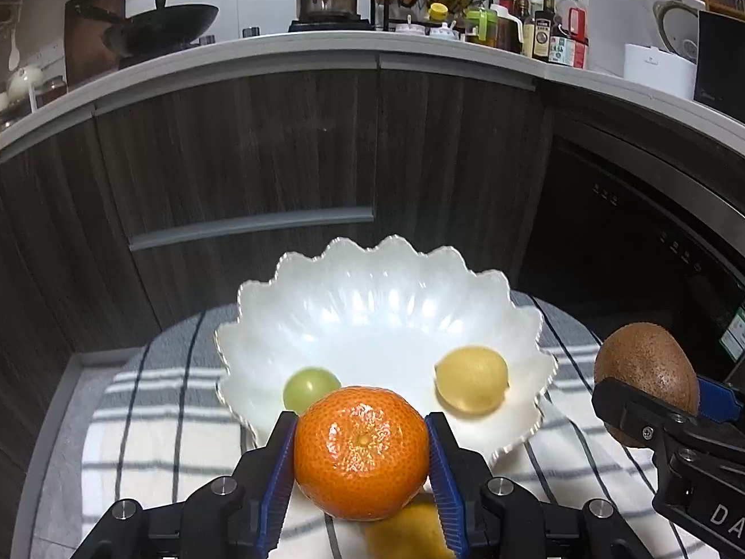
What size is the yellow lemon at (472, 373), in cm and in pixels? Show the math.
True size: about 5.9 cm
Edge pixels: (472, 345), (472, 417)
Apparent size = 417 - 345 = 72 px
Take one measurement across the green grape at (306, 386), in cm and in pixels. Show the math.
True size: about 4.3 cm
Edge pixels: (283, 403), (329, 371)
Apparent size = sqrt((329 - 283)^2 + (403 - 371)^2) = 56 px
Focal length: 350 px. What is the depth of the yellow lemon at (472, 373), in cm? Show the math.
Depth = focal length * true size / apparent size = 350 * 5.9 / 72 = 28.7 cm
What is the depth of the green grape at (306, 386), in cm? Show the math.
Depth = focal length * true size / apparent size = 350 * 4.3 / 56 = 26.9 cm
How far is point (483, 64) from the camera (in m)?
0.524
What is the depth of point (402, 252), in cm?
37.9
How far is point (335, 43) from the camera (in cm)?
46.3
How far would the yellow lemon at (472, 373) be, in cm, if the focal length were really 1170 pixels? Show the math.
Depth = focal length * true size / apparent size = 1170 * 5.9 / 72 = 95.9 cm
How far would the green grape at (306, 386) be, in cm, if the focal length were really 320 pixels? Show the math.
Depth = focal length * true size / apparent size = 320 * 4.3 / 56 = 24.6 cm
